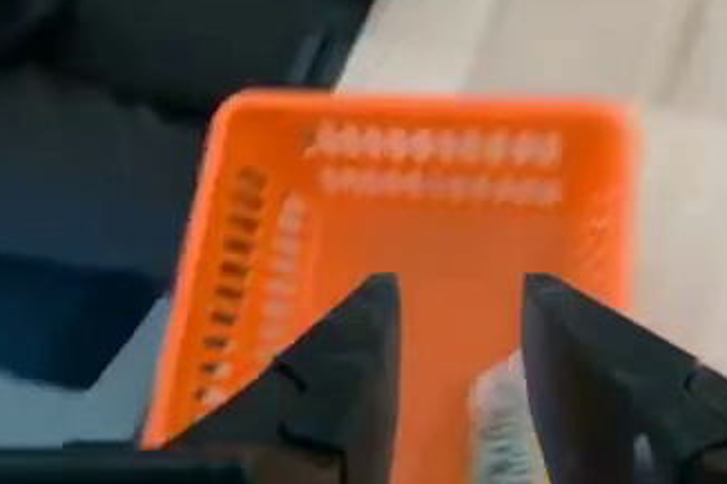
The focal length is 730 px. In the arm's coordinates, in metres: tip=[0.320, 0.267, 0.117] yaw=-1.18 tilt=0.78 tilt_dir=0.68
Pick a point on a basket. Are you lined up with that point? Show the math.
Basket: at (406, 219)
Where the gripper would land, going straight down: (530, 382)
Error right in the image ≈ -0.036 m
Error up in the image ≈ 0.052 m
Image right, in the arm's axes = (cos(yaw), sin(yaw)) = (cos(-1.18), sin(-1.18)) = (0.381, -0.925)
Image up, in the arm's axes = (-sin(yaw), cos(yaw)) = (0.925, 0.381)
Move = error right × image right + error up × image up = -0.036 × (0.381, -0.925) + 0.052 × (0.925, 0.381) = (0.034, 0.053) m
Target = tip + move = (0.320, 0.267) + (0.034, 0.053) = (0.354, 0.320) m
Length of the move = √(0.034² + 0.053²) = 0.063 m
Lined up (within 0.02 m)? 0.063 ≥ 0.02, so no
